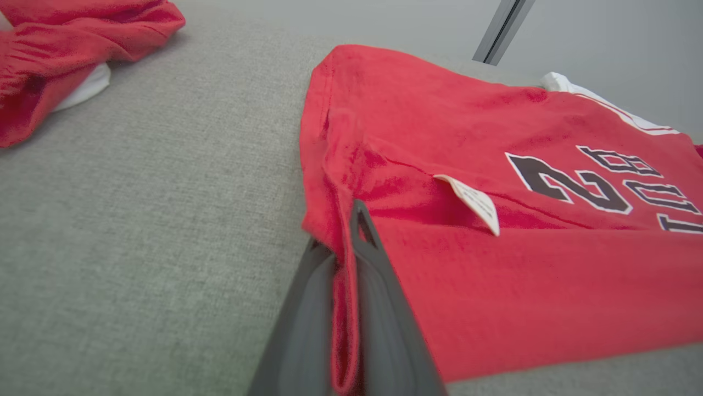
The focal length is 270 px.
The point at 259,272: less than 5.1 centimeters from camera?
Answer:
no
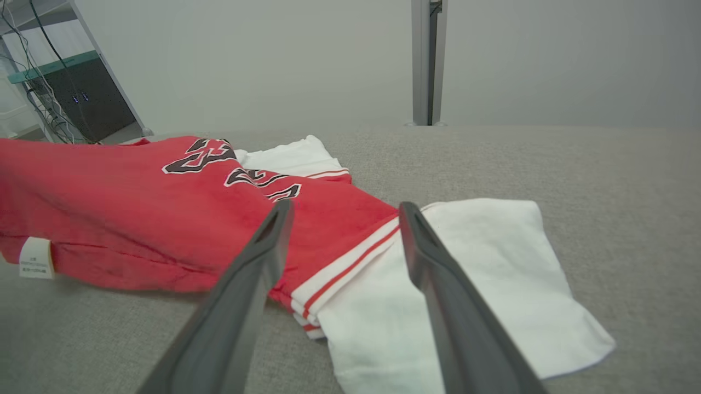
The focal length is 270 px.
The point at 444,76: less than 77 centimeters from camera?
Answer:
yes
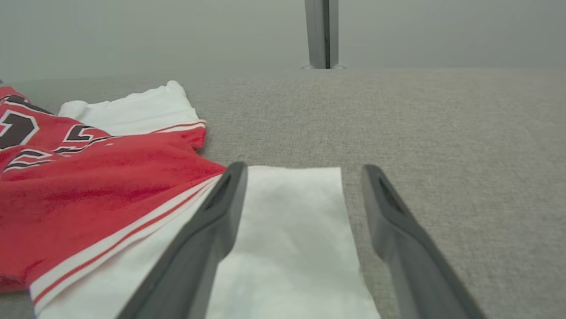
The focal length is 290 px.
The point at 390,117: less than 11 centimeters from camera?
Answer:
no
